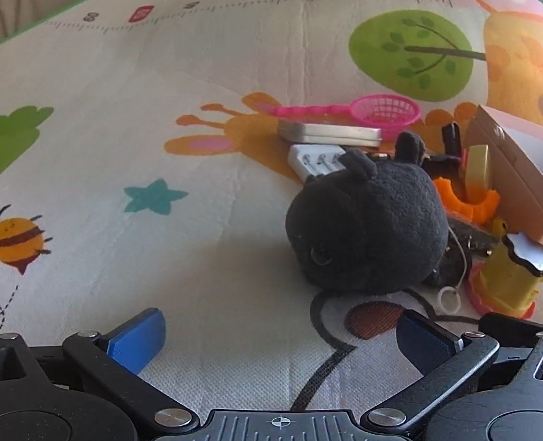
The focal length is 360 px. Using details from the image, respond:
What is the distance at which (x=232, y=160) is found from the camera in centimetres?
30.0

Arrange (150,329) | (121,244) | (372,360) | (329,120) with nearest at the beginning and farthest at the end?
(150,329) < (372,360) < (121,244) < (329,120)

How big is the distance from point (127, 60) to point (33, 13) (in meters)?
0.757

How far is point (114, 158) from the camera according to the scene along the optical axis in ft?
0.930

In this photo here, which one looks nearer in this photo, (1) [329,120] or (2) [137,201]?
(2) [137,201]

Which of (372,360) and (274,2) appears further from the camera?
(274,2)

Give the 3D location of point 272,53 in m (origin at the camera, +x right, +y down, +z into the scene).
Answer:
(0.001, -0.218, 0.438)

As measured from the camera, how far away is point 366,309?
0.617 feet

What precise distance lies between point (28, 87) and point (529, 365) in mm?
558

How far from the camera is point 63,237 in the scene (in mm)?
198

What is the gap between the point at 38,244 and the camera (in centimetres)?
18.8

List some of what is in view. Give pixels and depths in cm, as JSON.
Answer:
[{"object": "black plush toy", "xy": [368, 229], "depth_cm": 16.0}]

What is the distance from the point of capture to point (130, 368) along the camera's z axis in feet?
0.341

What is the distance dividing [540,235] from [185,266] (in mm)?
241

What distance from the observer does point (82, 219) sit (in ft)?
0.705

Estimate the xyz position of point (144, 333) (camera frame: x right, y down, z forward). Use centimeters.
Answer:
(-4.5, 3.9, 11.7)

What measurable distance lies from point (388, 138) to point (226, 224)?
0.713ft

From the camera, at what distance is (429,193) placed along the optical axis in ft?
0.572
